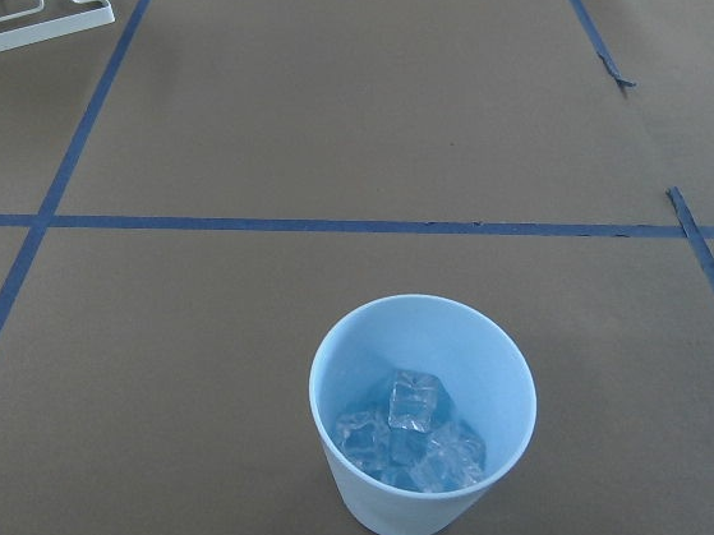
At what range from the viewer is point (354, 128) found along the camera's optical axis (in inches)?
16.80

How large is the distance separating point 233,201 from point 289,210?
0.04 m

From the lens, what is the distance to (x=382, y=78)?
46.8 cm

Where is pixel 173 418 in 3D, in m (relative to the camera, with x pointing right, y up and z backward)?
(-0.087, -0.071, -0.281)

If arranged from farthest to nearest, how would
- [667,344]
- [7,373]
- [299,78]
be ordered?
[299,78] > [667,344] > [7,373]

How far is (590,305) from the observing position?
0.33 meters

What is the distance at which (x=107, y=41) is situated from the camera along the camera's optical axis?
19.32 inches

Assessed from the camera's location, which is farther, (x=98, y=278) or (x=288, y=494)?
(x=98, y=278)

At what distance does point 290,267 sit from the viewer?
0.34 meters

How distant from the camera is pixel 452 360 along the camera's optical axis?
0.24 metres

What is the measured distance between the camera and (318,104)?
1.458 feet

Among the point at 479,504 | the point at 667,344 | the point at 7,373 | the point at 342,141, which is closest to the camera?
the point at 479,504

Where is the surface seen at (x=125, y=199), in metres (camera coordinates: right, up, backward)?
(-0.145, 0.042, -0.373)

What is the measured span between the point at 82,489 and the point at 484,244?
0.811 feet

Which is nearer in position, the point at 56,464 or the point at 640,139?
the point at 56,464

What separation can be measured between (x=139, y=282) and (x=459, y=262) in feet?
0.60

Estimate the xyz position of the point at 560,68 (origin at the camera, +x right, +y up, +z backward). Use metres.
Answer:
(0.166, 0.163, -0.486)

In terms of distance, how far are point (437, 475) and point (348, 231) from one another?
16.7 cm

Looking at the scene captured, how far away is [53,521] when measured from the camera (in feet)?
0.82

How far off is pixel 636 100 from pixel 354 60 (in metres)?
0.22

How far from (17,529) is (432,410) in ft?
0.59

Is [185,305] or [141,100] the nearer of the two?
[185,305]

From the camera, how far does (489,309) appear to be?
1.073 feet
